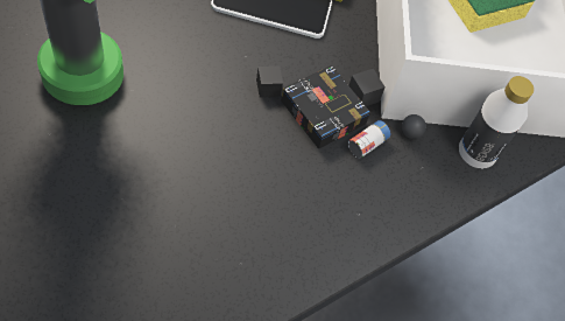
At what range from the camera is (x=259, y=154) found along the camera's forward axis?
0.863 meters

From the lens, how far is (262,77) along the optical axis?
889mm

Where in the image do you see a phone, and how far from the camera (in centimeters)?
(272,4), 98.0 centimeters

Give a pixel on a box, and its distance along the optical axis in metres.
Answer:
[325, 106], 0.877 metres

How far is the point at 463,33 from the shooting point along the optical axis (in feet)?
3.298

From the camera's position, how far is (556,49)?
39.85 inches

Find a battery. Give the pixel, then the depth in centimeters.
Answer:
(369, 139), 86.3 centimeters

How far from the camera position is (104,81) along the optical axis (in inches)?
33.45

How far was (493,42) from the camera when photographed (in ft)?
3.292

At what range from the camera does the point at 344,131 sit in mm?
880

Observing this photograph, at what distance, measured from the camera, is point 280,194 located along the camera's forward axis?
2.749ft
